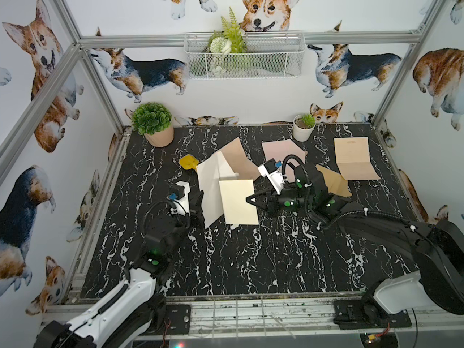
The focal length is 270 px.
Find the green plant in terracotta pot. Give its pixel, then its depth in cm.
(152, 120), 103.6 cm
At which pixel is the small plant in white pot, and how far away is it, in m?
(304, 124), 1.131 m
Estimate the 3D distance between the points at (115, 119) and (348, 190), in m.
1.020
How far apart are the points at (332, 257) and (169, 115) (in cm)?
78.6
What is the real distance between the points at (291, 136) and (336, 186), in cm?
29.5
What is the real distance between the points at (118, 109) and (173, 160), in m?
0.353
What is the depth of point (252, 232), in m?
0.920
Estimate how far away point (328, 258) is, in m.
0.867
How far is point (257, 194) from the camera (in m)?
0.773
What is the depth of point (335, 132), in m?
1.222
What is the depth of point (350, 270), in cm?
84.1
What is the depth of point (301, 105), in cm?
121.7
